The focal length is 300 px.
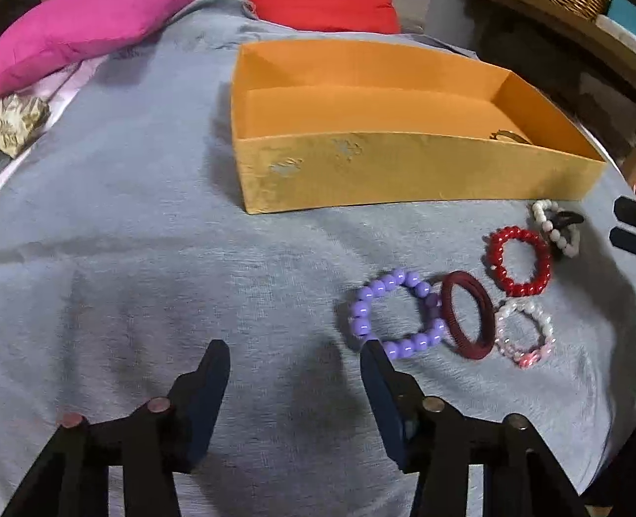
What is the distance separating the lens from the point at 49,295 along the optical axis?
0.145 meters

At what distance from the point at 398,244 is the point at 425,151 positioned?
2.44 inches

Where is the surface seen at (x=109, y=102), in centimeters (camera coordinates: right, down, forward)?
(-27.9, -21.9, 30.1)

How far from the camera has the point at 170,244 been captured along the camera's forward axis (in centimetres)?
17.6

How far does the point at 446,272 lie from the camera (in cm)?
18.0

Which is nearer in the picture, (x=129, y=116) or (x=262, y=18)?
(x=129, y=116)

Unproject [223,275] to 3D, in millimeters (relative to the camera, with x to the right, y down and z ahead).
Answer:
(-54, 10, 167)

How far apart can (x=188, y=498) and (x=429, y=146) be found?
235mm

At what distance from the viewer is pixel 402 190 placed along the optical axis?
0.657 ft

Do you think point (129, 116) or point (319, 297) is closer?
point (319, 297)

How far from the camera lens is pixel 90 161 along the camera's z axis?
0.741 feet

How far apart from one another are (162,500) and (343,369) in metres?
0.112

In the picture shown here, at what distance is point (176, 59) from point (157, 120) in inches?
7.46

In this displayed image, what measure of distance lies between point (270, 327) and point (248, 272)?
37mm

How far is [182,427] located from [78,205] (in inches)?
8.85

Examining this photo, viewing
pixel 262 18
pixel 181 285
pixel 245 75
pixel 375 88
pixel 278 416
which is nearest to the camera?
pixel 278 416

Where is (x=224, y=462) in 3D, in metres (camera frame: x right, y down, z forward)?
(-0.041, 0.095, 0.113)

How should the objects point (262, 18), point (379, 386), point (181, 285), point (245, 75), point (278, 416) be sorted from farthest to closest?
1. point (262, 18)
2. point (245, 75)
3. point (181, 285)
4. point (278, 416)
5. point (379, 386)

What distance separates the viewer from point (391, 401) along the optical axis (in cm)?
8.1

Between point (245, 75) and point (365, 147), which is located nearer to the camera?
point (365, 147)

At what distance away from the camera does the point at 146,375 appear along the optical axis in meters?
0.130

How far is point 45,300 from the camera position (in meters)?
0.143

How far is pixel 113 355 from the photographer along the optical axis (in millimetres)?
133
